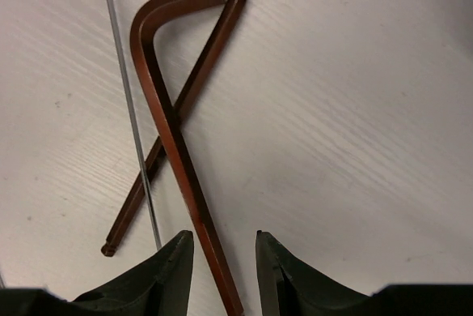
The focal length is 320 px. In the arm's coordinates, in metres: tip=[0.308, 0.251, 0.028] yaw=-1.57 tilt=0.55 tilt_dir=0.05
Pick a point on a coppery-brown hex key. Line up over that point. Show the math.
Coppery-brown hex key: pixel (157, 12)
Where the gripper would land: (226, 216)
Error right in the image: about -0.028 m
Error up in the image: about 0.097 m
Image right, in the arm's axes = (cos(yaw), sin(yaw)) = (cos(-1.57), sin(-1.57)) = (0.001, -1.000)
Image up, in the arm's axes = (-sin(yaw), cos(yaw)) = (1.000, 0.001)
Move = error right * image right + error up * image up = -0.028 * (0.001, -1.000) + 0.097 * (1.000, 0.001) = (0.097, 0.028) m
New position = tip + move = (0.308, 0.251) + (0.097, 0.028) = (0.405, 0.279) m
Distance to move = sqrt(0.097^2 + 0.028^2) = 0.101 m
Already lined up (within 0.02 m)? 0.101 >= 0.02, so no
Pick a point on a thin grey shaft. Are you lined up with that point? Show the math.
Thin grey shaft: pixel (139, 146)
Where the gripper would land: (226, 216)
Error right in the image: about -0.044 m
Error up in the image: about 0.039 m
Image right, in the arm's axes = (cos(yaw), sin(yaw)) = (cos(-1.57), sin(-1.57)) = (0.001, -1.000)
Image up, in the arm's axes = (-sin(yaw), cos(yaw)) = (1.000, 0.001)
Move = error right * image right + error up * image up = -0.044 * (0.001, -1.000) + 0.039 * (1.000, 0.001) = (0.039, 0.044) m
New position = tip + move = (0.308, 0.251) + (0.039, 0.044) = (0.347, 0.295) m
Distance to move = sqrt(0.039^2 + 0.044^2) = 0.059 m
Lined up (within 0.02 m)? 0.059 >= 0.02, so no
